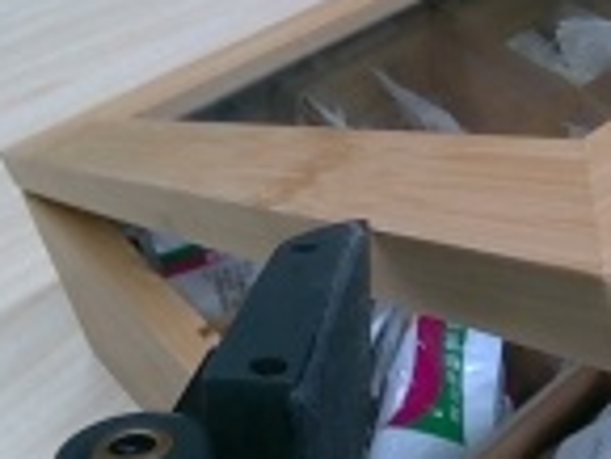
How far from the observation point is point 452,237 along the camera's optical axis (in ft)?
0.321

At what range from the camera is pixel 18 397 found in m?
0.318

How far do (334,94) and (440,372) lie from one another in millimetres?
117

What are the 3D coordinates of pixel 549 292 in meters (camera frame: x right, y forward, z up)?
(0.024, 0.087, -0.006)

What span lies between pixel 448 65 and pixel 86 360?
0.159m

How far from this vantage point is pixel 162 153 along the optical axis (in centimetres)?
20.7

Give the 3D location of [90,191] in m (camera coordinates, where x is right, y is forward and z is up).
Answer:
(-0.049, 0.231, 0.009)

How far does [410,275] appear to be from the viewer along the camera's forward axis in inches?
4.41

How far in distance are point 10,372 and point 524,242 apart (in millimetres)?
268

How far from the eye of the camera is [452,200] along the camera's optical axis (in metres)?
0.108

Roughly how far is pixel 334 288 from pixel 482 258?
1.6 centimetres

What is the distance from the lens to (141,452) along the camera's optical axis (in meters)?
0.072

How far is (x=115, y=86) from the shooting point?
43.9 cm

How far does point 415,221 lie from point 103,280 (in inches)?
6.28

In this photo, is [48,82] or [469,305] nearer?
[469,305]

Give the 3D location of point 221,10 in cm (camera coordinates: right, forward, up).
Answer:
(-3.9, 47.7, 11.0)

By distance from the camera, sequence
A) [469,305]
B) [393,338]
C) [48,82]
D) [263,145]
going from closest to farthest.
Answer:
[469,305] → [263,145] → [393,338] → [48,82]

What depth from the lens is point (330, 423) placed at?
0.269 feet

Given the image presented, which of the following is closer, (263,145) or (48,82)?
(263,145)

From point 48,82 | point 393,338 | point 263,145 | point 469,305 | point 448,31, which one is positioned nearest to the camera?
point 469,305

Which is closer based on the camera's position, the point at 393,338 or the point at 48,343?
the point at 393,338

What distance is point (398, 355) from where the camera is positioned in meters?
0.221
